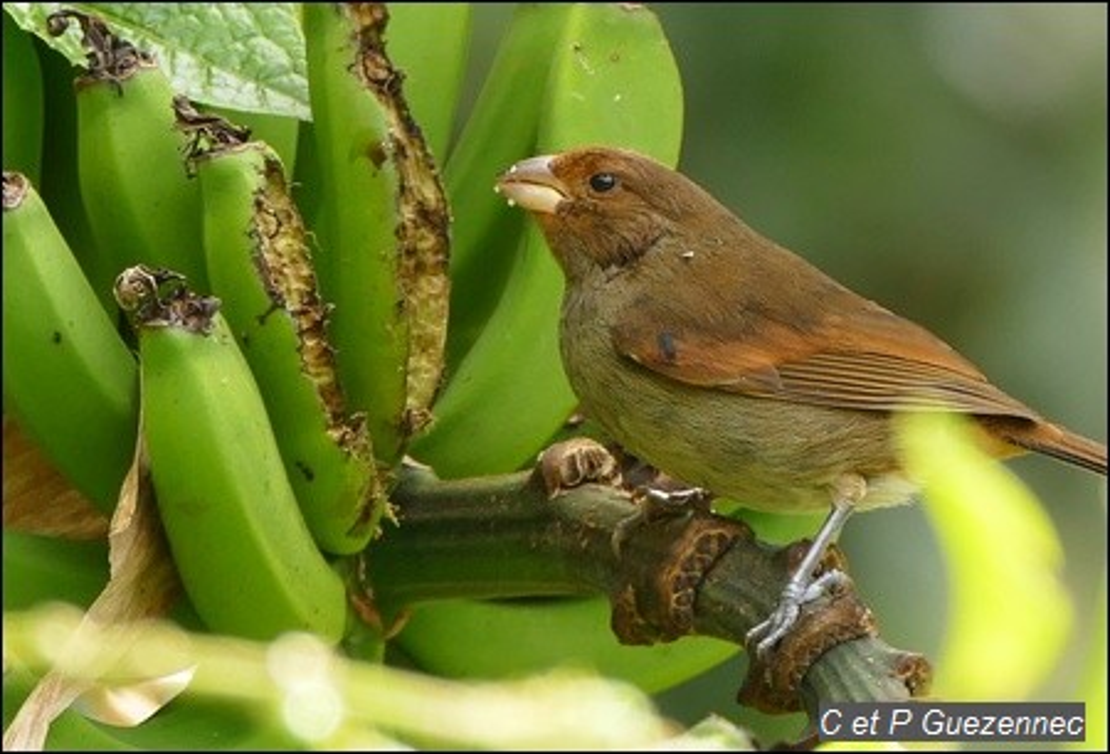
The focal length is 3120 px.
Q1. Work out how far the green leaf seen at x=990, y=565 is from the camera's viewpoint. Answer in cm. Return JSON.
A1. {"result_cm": 48.6}

